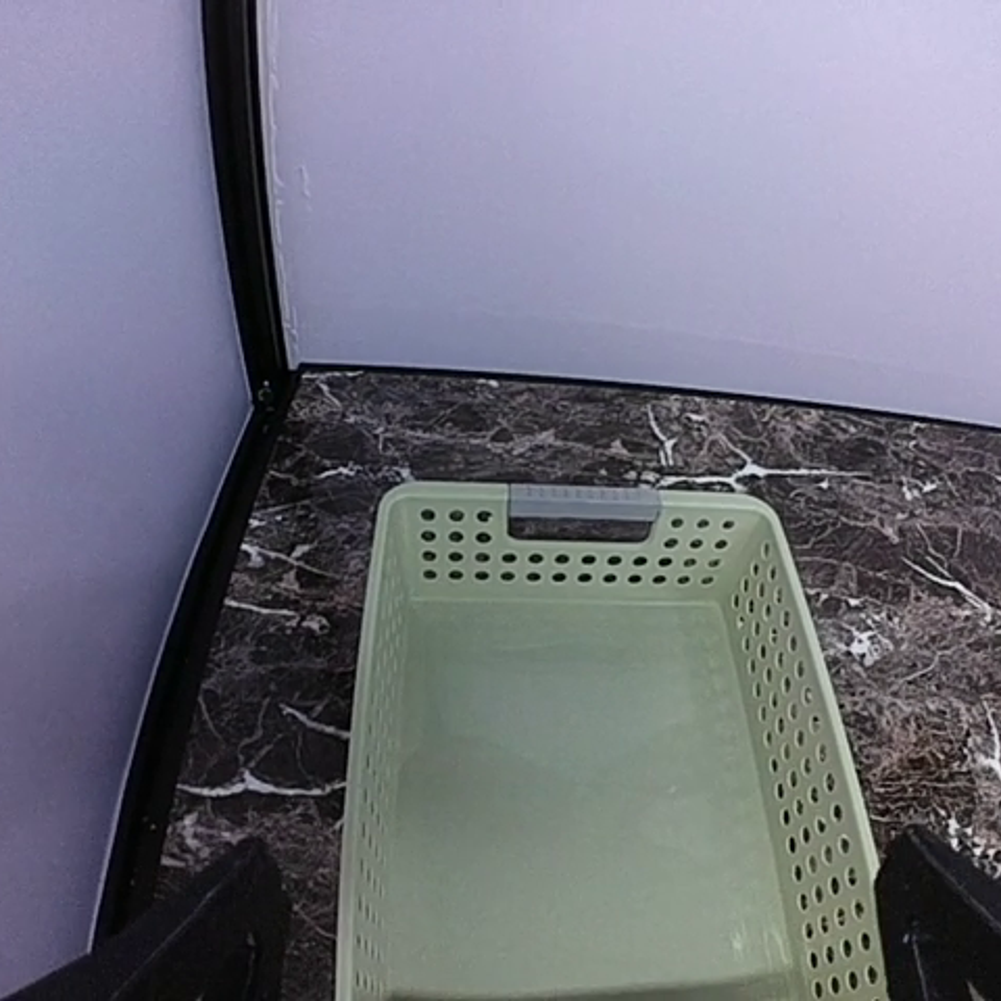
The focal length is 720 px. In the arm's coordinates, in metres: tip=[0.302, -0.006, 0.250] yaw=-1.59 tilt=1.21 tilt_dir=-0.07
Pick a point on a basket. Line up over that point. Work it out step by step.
Basket: pixel (806, 730)
Going straight down, the gripper lands: below the image
Gap right in the image ≈ 0.133 m
Gap up in the image ≈ 0.119 m
Image right, in the arm's axes = (cos(yaw), sin(yaw)) = (cos(-1.59), sin(-1.59)) = (-0.019, -1.000)
Image up, in the arm's axes = (-sin(yaw), cos(yaw)) = (1.000, -0.019)
Move = gap right × image right + gap up × image up = 0.133 × (-0.019, -1.000) + 0.119 × (1.000, -0.019) = (0.116, -0.135) m
New position = tip + move = (0.302, -0.006) + (0.116, -0.135) = (0.418, -0.141) m
Distance to move = √(0.116² + (-0.135)²) = 0.178 m
Lined up already (within 0.02 m)? 0.178 ≥ 0.02, so no
